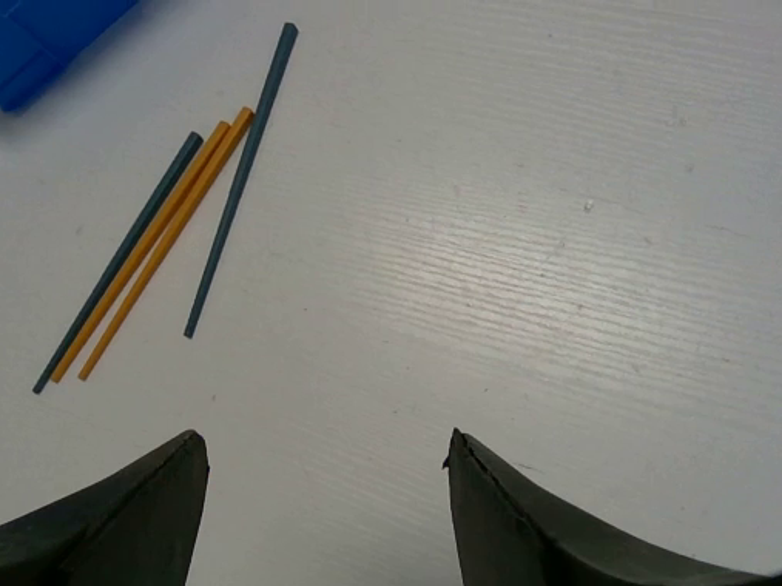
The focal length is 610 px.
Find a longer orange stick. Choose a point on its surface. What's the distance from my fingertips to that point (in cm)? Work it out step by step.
Where the fingertips would meet: pixel (326, 446), depth ≈ 14.9 cm
Longer orange stick: pixel (178, 196), depth ≈ 35.3 cm
Ahead = object depth - fingertip depth = 35.3 - 14.9 = 20.4 cm
Right of the fingertips ≈ -9.6 cm
Down from the fingertips ≈ -12.4 cm
Distance = √(ahead² + right² + down²) = √(20.4² + (-9.6)² + (-12.4)²) = 25.7 cm
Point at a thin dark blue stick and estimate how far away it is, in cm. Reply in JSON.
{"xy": [287, 37], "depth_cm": 34.1}
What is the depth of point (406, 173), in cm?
31.8
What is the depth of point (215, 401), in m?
0.340
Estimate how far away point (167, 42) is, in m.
0.369
